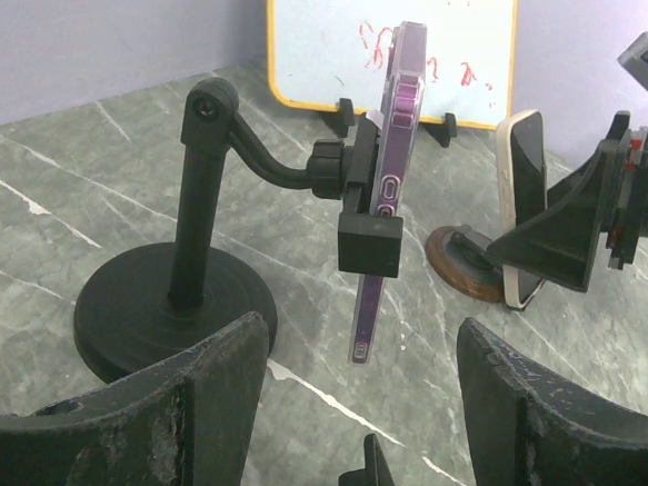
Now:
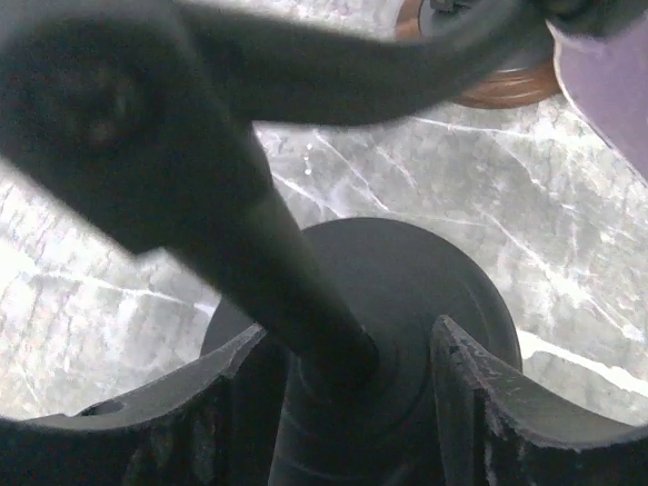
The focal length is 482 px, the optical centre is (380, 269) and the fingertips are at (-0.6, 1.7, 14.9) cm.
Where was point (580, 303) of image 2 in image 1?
[318, 360]
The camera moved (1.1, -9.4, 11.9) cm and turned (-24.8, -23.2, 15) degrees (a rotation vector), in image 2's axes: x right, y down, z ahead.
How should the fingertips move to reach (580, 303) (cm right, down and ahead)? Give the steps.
Match in image 1: (318, 360)
Lens distortion: small
Without the rotation = (318, 360) rotated by (24.8, 23.2, -15) degrees = (517, 133)
Parallax in y = 133 − 303 = -170 px
Pixels from centre = 133 − 269 = -136 px
Depth = (focal length × move down − pixels from centre × move ahead) ÷ parallax = (482 × (-9.4) − (-136) × 11.9) ÷ (-170) = (-4530.8 − (-1618.4)) ÷ (-170) = -2912.4 ÷ (-170) = 17.1 cm
Right of the camera = (x − centre x) × depth ÷ focal length = (580 − 380) × 17.1 ÷ 482 = 7.1 cm
Down from the camera = (y − centre y) × depth ÷ focal length = (303 − 269) × 17.1 ÷ 482 = 1.2 cm
From the fingertips = (right, down, depth) − fingertips = (7.1, 1.2, 17.1) − (-0.6, 1.7, 14.9) = (7.7, -0.5, 2.2) cm
Is that point where the fingertips would close? no
